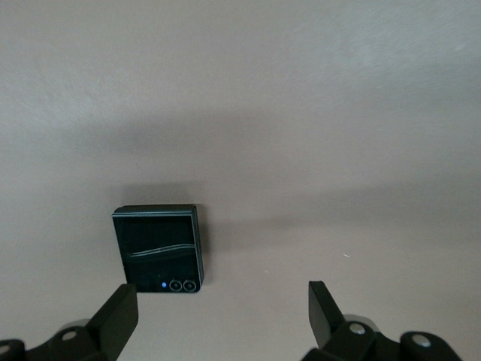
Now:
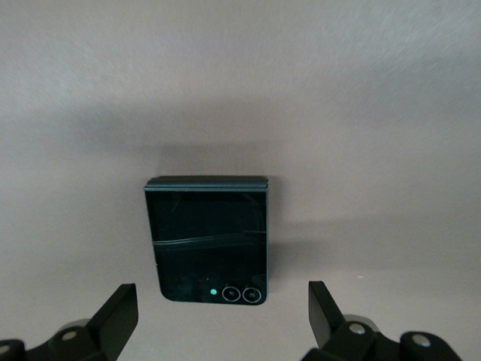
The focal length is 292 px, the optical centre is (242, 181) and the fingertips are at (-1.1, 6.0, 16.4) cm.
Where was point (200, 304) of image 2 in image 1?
[155, 293]
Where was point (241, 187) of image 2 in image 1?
[177, 213]
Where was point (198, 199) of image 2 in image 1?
[148, 222]
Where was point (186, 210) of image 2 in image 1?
[141, 230]
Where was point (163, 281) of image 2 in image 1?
[128, 278]
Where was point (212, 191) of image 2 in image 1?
[157, 216]
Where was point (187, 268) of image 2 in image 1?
[145, 269]
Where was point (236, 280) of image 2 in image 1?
[178, 275]
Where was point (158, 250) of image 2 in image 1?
[124, 257]
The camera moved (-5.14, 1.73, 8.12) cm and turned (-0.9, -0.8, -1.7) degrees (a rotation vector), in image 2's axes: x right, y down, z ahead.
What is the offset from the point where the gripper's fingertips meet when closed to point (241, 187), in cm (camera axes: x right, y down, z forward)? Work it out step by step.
Same point in image 1: (177, 213)
Lens distortion: small
With the camera's turn undone = (177, 213) rotated by (0.9, 0.8, 1.7) degrees = (181, 206)
Disparity in x = 181 - 241 = -60 px
Pixels from centre = 181 - 242 = -61 px
Depth = (focal length × move right - pixels from centre × move ahead) / disparity = (292 × (-5.14) - (-61) × 8.12) / (-60) = (-1500.88 - (-495.32)) / (-60) = -1005.56 / (-60) = 16.8 cm
Right of the camera = (x - centre x) × depth / focal length = (241 - 242) × 16.8 / 292 = -0.1 cm
Down from the camera = (y - centre y) × depth / focal length = (187 - 181) × 16.8 / 292 = 0.3 cm
Offset = (right, down, depth) - fingertips = (-0.1, 0.3, 16.8) - (-1.1, 6.0, 16.4) = (1.0, -5.7, 0.4) cm
Between the fingers? no
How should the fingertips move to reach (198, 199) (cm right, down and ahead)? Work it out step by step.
Same point in image 1: (148, 222)
Lens distortion: small
With the camera's turn undone = (148, 222) rotated by (0.9, 0.8, 1.7) degrees = (152, 214)
Disparity in x = 152 - 198 = -46 px
Pixels from centre = 152 - 242 = -90 px
Depth = (focal length × move right - pixels from centre × move ahead) / disparity = (292 × (-5.14) - (-90) × 8.12) / (-46) = (-1500.88 - (-730.8)) / (-46) = -770.08 / (-46) = 16.7 cm
Right of the camera = (x - centre x) × depth / focal length = (198 - 242) × 16.7 / 292 = -2.5 cm
Down from the camera = (y - centre y) × depth / focal length = (199 - 181) × 16.7 / 292 = 1.0 cm
Offset = (right, down, depth) - fingertips = (-2.5, 1.0, 16.7) - (-1.1, 6.0, 16.4) = (-1.4, -5.0, 0.3) cm
Between the fingers? no
